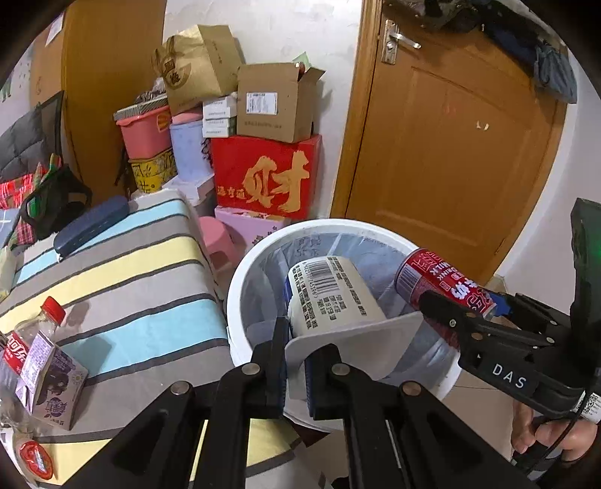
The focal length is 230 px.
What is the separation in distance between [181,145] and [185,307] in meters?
0.832

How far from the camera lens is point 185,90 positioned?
1.810 ft

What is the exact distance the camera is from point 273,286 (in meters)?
0.279

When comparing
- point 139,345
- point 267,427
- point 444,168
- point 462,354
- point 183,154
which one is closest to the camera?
point 462,354

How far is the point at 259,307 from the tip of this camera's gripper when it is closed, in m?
0.124

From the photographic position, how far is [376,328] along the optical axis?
9.1 centimetres

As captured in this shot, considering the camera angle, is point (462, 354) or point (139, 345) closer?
point (462, 354)

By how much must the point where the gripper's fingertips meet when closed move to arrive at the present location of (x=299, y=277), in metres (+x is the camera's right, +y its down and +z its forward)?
(0.001, -0.028, -0.004)

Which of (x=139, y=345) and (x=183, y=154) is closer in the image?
(x=139, y=345)

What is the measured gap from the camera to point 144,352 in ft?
0.493

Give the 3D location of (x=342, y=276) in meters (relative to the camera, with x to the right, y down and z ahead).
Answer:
(0.023, 0.006, 0.120)

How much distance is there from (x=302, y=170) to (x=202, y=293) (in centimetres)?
65.0

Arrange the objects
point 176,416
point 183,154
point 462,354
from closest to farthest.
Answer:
point 176,416
point 462,354
point 183,154

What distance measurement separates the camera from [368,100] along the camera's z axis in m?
0.614

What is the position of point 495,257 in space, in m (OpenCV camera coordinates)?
(0.945, -0.034, 0.806)

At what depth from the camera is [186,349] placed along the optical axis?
0.524 feet

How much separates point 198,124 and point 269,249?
74.7 cm

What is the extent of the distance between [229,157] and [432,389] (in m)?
0.868

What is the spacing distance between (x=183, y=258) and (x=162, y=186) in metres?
0.823

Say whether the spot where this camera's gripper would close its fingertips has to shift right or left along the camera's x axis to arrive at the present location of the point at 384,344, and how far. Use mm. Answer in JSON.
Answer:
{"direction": "right", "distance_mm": 40}

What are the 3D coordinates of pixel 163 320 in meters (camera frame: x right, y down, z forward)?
(-0.118, 0.049, 0.175)

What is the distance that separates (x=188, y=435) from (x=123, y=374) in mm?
144

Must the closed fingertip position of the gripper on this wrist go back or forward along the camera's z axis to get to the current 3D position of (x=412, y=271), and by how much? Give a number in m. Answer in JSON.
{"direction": "forward", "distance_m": 0.037}

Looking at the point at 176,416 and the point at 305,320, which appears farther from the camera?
the point at 305,320

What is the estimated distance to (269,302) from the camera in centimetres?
27.3

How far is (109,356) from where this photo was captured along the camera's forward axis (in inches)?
5.47

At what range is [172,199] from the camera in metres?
0.316
